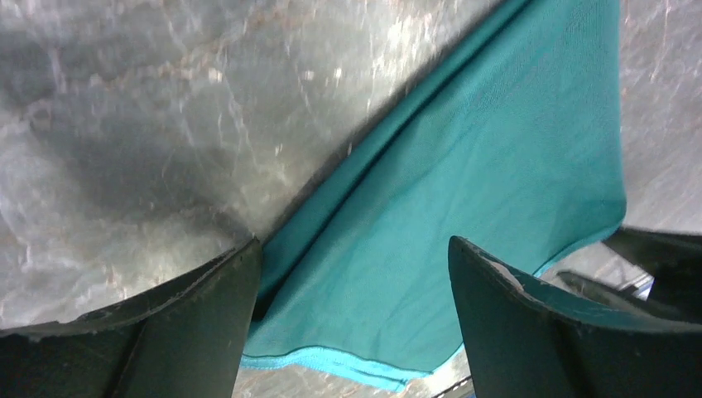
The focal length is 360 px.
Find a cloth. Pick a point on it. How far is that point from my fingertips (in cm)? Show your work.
Where the fingertips would meet: pixel (351, 245), depth: about 14.9 cm
Cloth: pixel (486, 165), depth: about 19.1 cm
Ahead = object depth - fingertip depth = 19.1 - 14.9 = 4.2 cm
Right of the fingertips: about 7.1 cm
Down from the fingertips: about -3.7 cm
Distance = sqrt(ahead^2 + right^2 + down^2) = sqrt(4.2^2 + 7.1^2 + (-3.7)^2) = 9.0 cm
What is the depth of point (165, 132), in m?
0.109
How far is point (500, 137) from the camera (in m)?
0.183
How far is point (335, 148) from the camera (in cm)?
14.2
